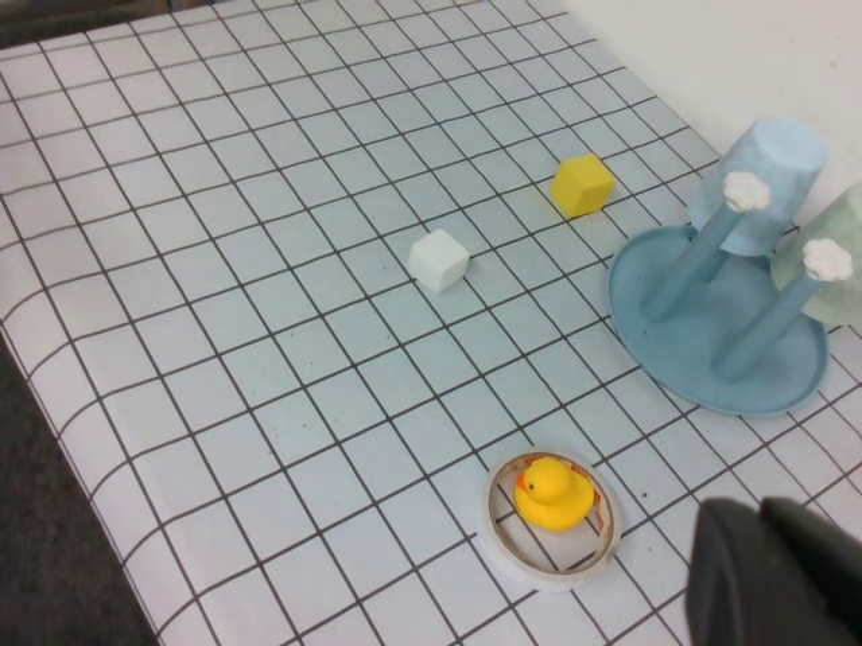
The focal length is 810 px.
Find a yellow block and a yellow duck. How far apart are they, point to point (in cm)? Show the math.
Yellow block: pixel (582, 187), depth ≈ 66.1 cm
Yellow duck: pixel (555, 494), depth ≈ 49.6 cm
Gap in the image plane ≈ 22.2 cm
Depth gap = 66.1 - 49.6 = 16.5 cm
Distance = sqrt(gap in the image plane^2 + depth gap^2) = sqrt(22.2^2 + 16.5^2) = 27.7 cm
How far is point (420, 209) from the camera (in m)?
0.653
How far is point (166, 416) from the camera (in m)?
0.513
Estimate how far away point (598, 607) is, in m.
0.495
